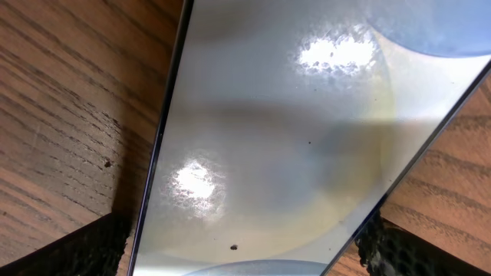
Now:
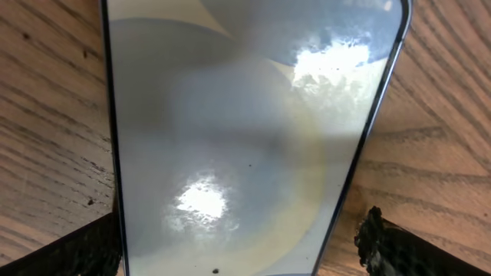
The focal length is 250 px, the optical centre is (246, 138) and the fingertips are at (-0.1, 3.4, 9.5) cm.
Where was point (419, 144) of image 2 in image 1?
[469, 133]
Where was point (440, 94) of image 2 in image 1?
out of view
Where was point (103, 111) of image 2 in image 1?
[134, 61]
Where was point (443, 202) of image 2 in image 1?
[478, 197]
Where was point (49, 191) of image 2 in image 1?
[62, 147]
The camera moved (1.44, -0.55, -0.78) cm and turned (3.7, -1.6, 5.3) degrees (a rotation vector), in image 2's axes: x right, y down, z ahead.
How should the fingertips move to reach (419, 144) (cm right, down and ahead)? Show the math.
In image 1: (469, 133)
Lens distortion: small
Without the rotation = (469, 133) rotated by (-3.7, 1.6, -5.3) degrees = (481, 128)
Disparity in x = 481 - 419 = 62 px
Pixels from centre = 481 - 246 = 235 px
Depth = (focal length · move right - pixels from centre · move ahead) / disparity = (250 · 1.44 - 235 · (-0.78)) / 62 = (360 - (-183.3)) / 62 = 543.3 / 62 = 8.8 cm
Right of the camera = (x - centre x) · depth / focal length = (419 - 246) · 8.8 / 250 = 6.1 cm
Down from the camera = (y - centre y) · depth / focal length = (144 - 138) · 8.8 / 250 = 0.2 cm
Offset = (right, down, depth) - fingertips = (6.1, 0.2, 8.8) - (-0.1, 3.4, 9.5) = (6.2, -3.2, -0.7) cm
Would the fingertips close on that exact spot? no
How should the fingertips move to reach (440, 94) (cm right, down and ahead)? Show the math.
In image 1: out of view, so can't triangulate
Depth ≈ 8.0 cm
Right of the camera = (x - centre x) · depth / focal length = (440 - 246) · 8.0 / 250 = 6.2 cm
Down from the camera = (y - centre y) · depth / focal length = (94 - 138) · 8.0 / 250 = -1.4 cm
Offset = (right, down, depth) - fingertips = (6.2, -1.4, 8.0) - (-0.1, 3.4, 9.5) = (6.3, -4.8, -1.5) cm
Would the fingertips close on that exact spot? no
